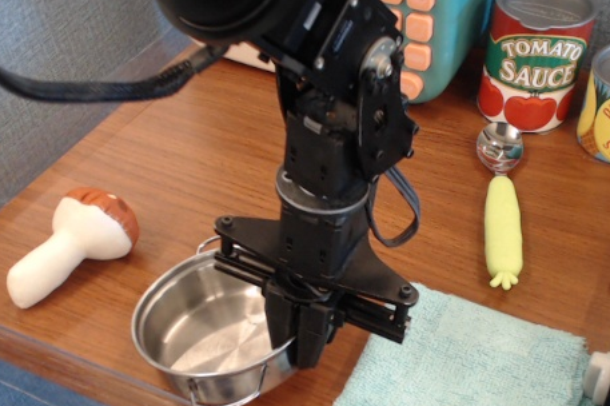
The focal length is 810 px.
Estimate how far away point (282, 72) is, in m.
0.310
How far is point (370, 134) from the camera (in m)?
0.304
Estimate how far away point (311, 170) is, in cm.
32.7
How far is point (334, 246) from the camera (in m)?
0.349
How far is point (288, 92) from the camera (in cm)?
32.1
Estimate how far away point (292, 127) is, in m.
0.320
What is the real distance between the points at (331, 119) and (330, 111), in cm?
0.5
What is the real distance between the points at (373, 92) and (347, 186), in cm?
5.1
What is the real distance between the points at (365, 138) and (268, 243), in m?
0.092
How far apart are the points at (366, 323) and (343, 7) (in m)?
0.163
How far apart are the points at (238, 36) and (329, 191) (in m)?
0.112
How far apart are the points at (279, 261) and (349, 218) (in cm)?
4.1
